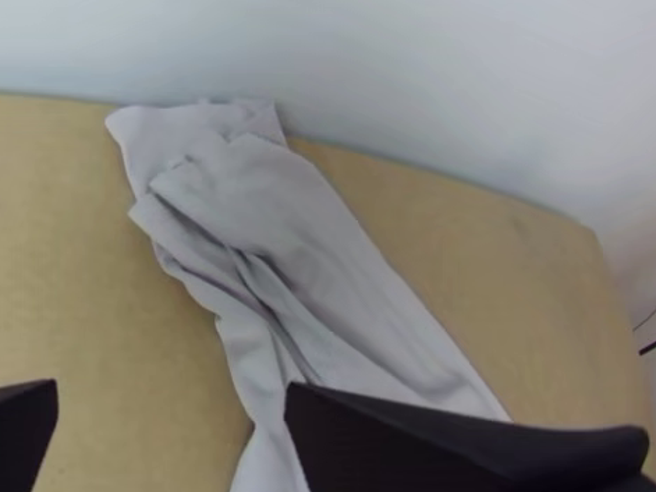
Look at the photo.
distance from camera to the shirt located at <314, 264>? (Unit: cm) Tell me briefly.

In this image, the depth of the shirt located at <314, 264> is roughly 32.5 cm.

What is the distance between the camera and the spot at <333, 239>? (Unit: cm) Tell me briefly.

The z-distance from the camera to the spot at <333, 239> is 35.4 cm.

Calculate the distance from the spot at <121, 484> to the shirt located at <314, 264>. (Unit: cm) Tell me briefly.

The 3D distance between the spot at <121, 484> and the shirt located at <314, 264> comes to 18.5 cm.

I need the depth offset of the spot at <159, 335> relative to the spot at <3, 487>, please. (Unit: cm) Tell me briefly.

The range offset of the spot at <159, 335> beyond the spot at <3, 487> is 19.3 cm.

